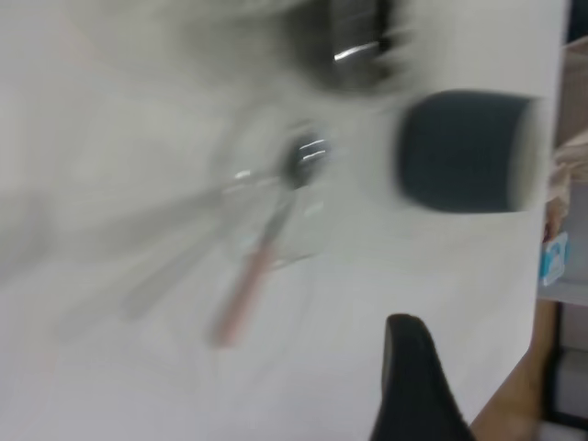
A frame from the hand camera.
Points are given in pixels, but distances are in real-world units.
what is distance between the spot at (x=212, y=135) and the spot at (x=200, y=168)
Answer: 1.7 centimetres
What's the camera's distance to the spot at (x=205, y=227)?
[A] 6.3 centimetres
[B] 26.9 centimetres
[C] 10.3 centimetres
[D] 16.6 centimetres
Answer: [B]
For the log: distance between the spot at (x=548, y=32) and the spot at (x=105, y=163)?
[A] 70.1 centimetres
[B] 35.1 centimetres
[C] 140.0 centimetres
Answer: [A]
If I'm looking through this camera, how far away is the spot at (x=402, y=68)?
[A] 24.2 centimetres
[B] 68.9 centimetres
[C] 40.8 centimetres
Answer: [C]
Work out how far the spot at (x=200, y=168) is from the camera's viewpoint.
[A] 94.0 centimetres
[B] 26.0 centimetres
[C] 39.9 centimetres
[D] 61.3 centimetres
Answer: [B]
